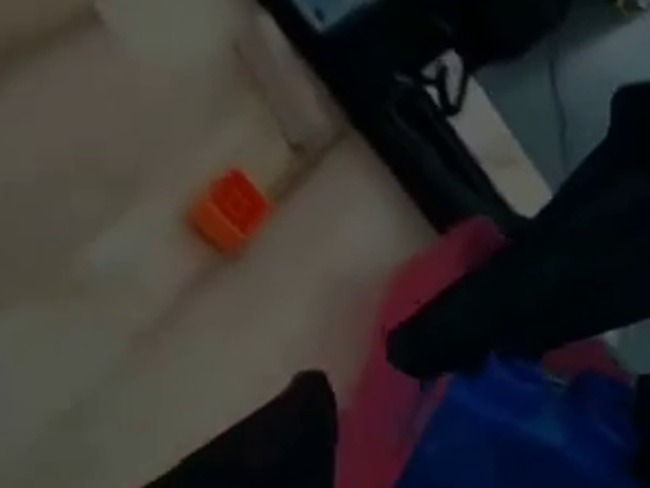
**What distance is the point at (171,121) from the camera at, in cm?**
About 39.7 centimetres.

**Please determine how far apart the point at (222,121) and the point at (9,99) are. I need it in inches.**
My estimate is 4.5 inches.

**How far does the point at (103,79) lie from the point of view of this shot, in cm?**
Approximately 37.7 centimetres.

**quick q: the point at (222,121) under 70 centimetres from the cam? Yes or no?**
Yes

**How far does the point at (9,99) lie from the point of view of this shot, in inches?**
Around 13.4 inches.

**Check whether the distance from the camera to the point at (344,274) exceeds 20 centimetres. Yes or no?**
Yes

